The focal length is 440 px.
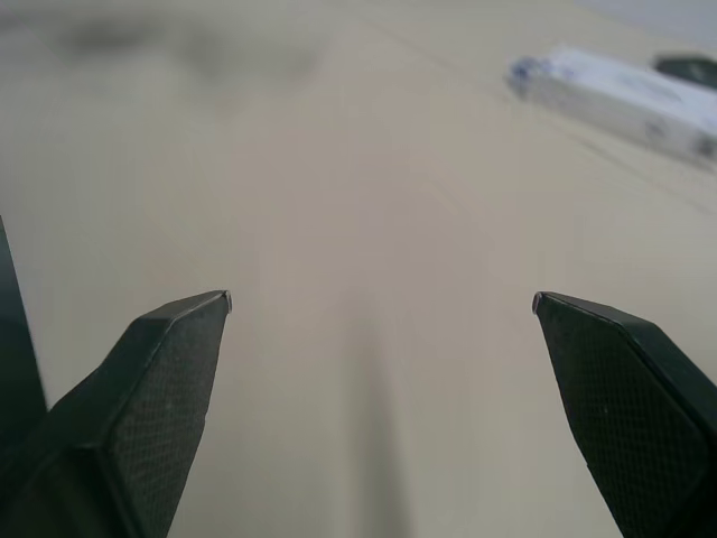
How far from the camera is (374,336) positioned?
0.21 meters

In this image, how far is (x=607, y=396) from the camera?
0.238 feet

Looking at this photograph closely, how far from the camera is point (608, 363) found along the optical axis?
0.07 m

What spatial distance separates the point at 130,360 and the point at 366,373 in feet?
0.47

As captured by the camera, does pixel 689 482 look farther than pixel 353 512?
No

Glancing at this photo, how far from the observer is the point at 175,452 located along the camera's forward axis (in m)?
0.07

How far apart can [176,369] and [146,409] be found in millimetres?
10

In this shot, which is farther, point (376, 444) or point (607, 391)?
point (376, 444)

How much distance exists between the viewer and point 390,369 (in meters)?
0.20

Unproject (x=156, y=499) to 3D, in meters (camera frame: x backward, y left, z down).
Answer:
(-0.064, 0.029, 0.034)

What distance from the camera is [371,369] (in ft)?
0.65

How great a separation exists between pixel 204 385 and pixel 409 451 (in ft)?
0.37

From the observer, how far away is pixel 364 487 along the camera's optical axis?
162 millimetres

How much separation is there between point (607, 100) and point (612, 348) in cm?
39.3

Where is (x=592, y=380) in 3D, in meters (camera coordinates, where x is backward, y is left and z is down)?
(-0.077, -0.042, 0.020)

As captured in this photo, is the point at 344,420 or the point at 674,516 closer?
the point at 674,516

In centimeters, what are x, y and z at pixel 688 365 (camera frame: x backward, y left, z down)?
(-6.3, -4.8, 1.4)

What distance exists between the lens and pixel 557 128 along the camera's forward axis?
39.1 cm

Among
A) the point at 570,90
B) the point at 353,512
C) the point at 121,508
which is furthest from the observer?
the point at 570,90

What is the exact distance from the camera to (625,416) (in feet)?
0.22

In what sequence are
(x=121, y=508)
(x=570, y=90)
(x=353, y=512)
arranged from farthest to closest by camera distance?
(x=570, y=90) → (x=353, y=512) → (x=121, y=508)
